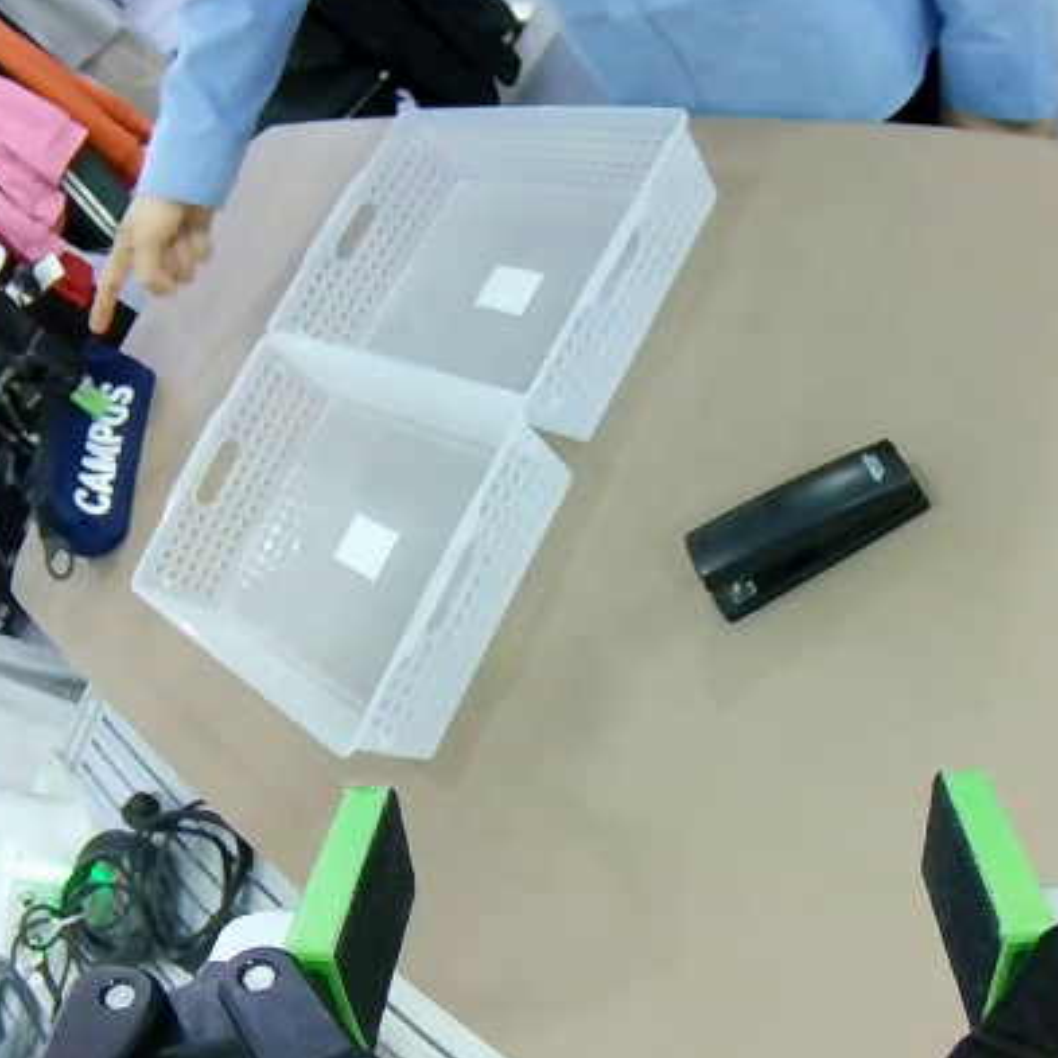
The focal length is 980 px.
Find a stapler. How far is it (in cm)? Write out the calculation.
Pixel: (808, 529)
Endpoints: (704, 581), (908, 467)
Span in pixels = sqrt((908 - 704)**2 + (581 - 467)**2) = 234 px
Real span ~ 11.2 cm
Depth = focal length * real span / span in pixels = 980 * 11.2 / 234 = 46.9 cm
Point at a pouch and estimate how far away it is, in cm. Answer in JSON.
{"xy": [90, 453], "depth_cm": 81.9}
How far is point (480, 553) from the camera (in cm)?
53.2
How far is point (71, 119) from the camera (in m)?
1.579
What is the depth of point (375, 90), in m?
2.151
